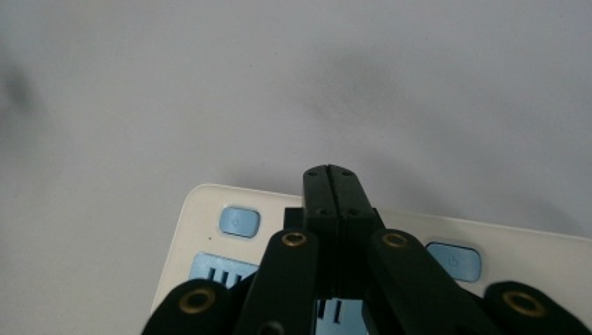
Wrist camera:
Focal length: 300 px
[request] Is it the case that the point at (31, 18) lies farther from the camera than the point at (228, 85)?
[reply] Yes.
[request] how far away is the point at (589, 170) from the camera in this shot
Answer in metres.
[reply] 0.124
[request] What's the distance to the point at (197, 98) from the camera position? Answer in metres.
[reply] 0.203
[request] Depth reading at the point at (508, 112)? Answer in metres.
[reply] 0.141
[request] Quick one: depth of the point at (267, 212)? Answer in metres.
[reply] 0.130
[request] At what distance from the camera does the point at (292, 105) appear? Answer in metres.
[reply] 0.179
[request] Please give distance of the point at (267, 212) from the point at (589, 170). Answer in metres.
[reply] 0.134
